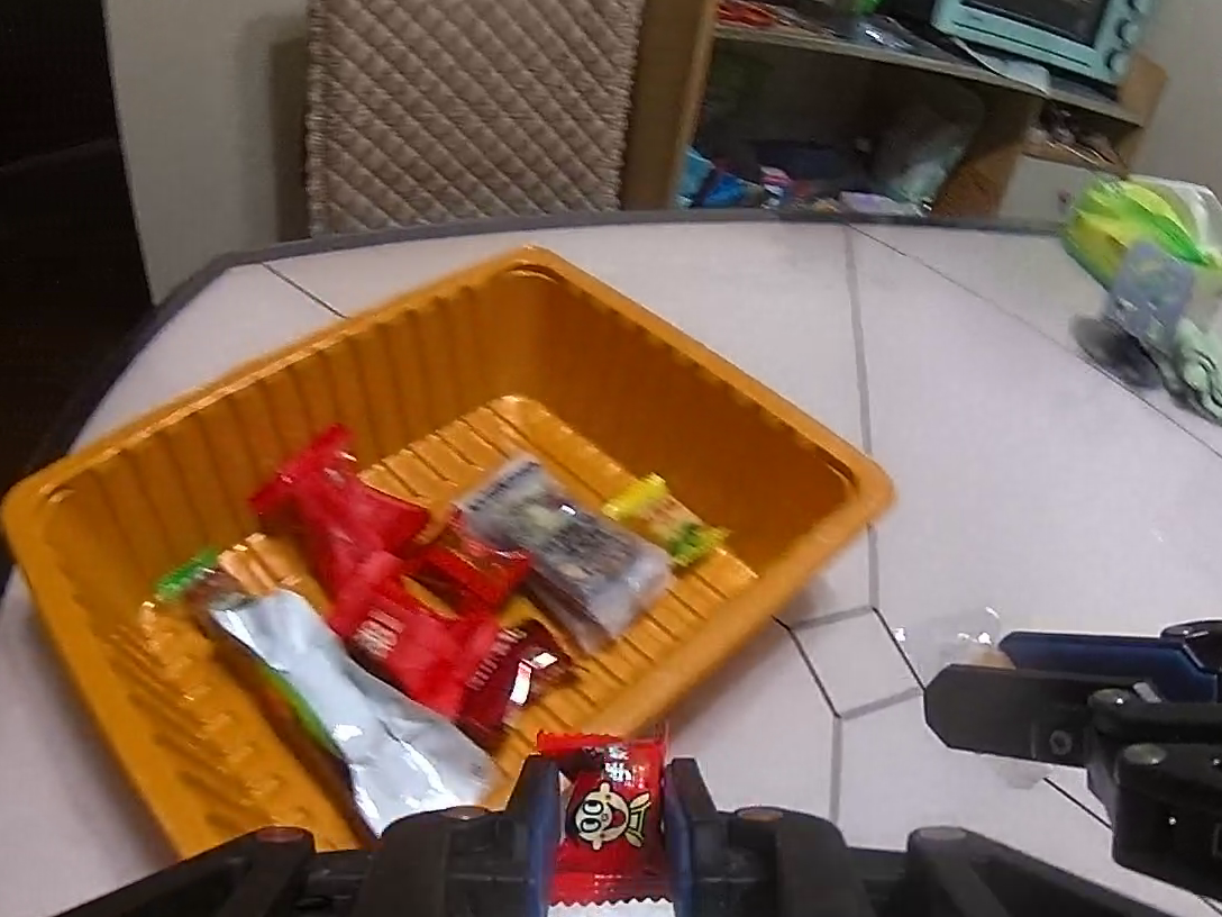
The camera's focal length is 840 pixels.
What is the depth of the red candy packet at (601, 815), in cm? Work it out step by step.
Real size: about 3.0 cm
Opposite edges: (600, 735), (604, 902)
Apparent size = sqrt((604 - 600)^2 + (902 - 735)^2) = 167 px
Distance from the camera = focal length * real size / apparent size = 840 * 3.0 / 167 = 15.1 cm
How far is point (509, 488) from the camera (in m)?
0.341
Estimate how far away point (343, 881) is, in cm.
9.0
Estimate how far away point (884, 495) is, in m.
0.307
